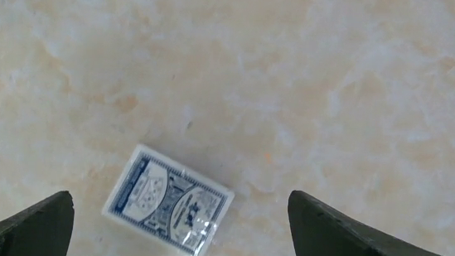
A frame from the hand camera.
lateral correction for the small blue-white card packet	Left.
